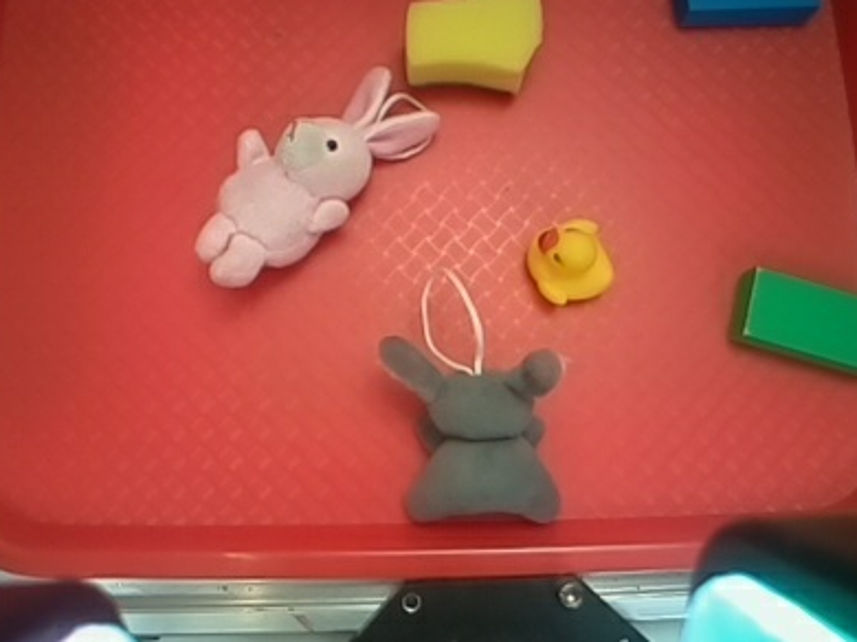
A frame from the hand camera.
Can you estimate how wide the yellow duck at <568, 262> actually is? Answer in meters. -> 0.029 m.
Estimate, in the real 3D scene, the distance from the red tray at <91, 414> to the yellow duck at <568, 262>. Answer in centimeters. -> 20.2 cm.
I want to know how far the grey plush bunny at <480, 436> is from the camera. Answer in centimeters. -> 25.9 cm.
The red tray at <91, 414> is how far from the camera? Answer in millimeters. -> 295 mm.
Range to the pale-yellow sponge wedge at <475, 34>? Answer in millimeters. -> 281 mm.
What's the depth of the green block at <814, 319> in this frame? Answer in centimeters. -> 28.2 cm.
